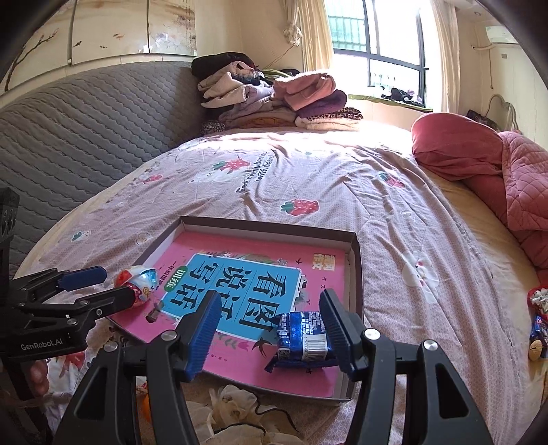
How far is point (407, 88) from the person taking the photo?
80.85 inches

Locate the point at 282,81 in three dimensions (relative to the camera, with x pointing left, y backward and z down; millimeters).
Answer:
(-58, -933, -881)

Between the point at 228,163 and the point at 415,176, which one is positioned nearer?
the point at 415,176

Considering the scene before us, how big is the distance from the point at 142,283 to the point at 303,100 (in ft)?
3.621

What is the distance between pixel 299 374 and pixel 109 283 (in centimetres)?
31.7

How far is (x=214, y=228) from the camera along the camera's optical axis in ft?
1.144

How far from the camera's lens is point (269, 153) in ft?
2.117

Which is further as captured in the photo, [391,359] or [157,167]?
[157,167]

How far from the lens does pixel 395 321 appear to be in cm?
19.8

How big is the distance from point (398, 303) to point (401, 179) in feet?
1.284

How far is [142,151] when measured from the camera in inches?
31.63

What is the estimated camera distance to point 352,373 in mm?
63

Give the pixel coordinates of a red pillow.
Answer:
(456,151)

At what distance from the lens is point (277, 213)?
394 mm

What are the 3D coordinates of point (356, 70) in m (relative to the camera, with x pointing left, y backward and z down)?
(-1.248, -2.152, -2.500)

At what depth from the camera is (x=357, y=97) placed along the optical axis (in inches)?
79.79

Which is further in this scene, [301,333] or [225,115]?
[225,115]

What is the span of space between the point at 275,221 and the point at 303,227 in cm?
8.0

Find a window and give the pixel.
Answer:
(377, 45)
